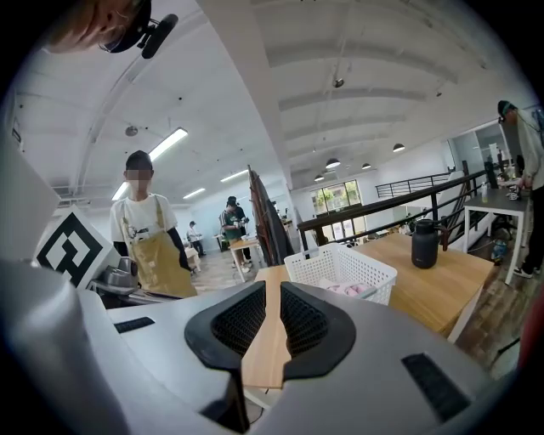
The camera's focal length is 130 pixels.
Q: Is the spot at x=161, y=173 or the basket at x=340, y=268 the nearer one?
A: The basket at x=340, y=268.
Q: Looking from the camera, how much further away is the spot at x=190, y=115 than the spot at x=300, y=274?
A: ~1.50 m.
Q: I'm trying to figure out how much farther back the spot at x=325, y=110 is than the spot at x=306, y=275. Any idea?
A: ~2.40 m.
